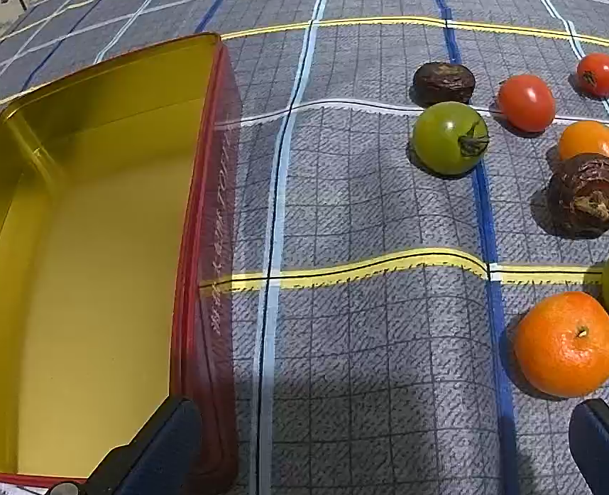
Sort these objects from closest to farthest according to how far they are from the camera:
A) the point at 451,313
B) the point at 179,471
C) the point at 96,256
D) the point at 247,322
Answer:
the point at 179,471 → the point at 451,313 → the point at 247,322 → the point at 96,256

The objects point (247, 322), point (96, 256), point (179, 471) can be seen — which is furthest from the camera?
point (96, 256)

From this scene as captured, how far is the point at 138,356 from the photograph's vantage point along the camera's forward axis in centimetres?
18.1

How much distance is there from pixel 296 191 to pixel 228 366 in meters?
0.092

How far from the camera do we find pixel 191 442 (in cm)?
9.7

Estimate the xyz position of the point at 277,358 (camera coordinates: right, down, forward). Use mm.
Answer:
(-11, 44, 171)

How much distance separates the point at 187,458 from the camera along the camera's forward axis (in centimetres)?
9.3

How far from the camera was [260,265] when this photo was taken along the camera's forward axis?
19.7cm

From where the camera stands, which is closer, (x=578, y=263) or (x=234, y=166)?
(x=578, y=263)

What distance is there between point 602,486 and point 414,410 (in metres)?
0.076

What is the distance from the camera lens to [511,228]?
184 millimetres

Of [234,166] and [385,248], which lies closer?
[385,248]

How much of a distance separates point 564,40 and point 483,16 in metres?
0.069

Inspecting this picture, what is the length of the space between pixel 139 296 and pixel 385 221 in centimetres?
12.1

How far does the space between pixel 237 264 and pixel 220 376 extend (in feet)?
0.197

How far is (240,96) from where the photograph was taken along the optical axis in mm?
272

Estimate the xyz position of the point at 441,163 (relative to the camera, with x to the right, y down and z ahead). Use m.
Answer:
(0.063, -0.040, 0.194)

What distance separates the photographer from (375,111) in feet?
0.789

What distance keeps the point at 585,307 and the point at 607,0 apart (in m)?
0.392

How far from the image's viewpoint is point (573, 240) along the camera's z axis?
0.575 feet

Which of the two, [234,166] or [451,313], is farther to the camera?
[234,166]

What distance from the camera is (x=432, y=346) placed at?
15.2cm

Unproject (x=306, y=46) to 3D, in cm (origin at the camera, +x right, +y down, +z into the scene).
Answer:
(-0.3, -14.6, 29.5)
